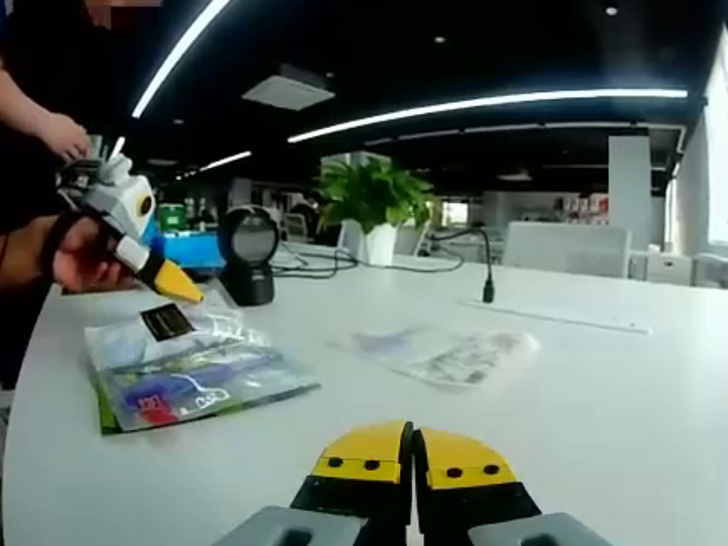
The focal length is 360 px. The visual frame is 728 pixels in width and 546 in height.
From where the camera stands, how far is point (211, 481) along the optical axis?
0.137m

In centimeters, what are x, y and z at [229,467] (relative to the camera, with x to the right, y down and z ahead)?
(-7.1, 9.6, 15.0)

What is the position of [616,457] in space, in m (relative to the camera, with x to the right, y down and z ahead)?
(0.124, 0.100, 0.132)

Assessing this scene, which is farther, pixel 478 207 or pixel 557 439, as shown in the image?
pixel 478 207

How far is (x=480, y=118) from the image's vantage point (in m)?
4.325

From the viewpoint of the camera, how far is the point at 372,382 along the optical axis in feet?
0.844

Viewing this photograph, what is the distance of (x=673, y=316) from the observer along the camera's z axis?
1.286ft

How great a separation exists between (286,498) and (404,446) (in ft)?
0.268

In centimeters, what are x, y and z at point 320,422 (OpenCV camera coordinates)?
(-2.8, 8.8, 19.8)

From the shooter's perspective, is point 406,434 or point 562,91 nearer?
point 406,434

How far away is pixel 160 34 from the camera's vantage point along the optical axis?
102.06 inches

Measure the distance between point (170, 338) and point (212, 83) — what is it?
4751mm

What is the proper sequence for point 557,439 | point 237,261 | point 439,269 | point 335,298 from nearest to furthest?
point 557,439 < point 237,261 < point 335,298 < point 439,269

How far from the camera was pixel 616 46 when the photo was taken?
2.154 metres

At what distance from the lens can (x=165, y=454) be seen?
14.9 cm

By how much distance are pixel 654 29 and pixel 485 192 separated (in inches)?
135.85

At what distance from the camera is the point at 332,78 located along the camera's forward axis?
3818 mm

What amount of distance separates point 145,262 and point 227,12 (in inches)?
132.68

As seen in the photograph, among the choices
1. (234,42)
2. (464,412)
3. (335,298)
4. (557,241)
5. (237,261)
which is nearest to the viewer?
(464,412)

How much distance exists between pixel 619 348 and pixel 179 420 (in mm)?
389

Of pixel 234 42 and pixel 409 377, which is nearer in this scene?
pixel 409 377

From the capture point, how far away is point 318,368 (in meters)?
0.281

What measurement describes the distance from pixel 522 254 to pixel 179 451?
3.819ft
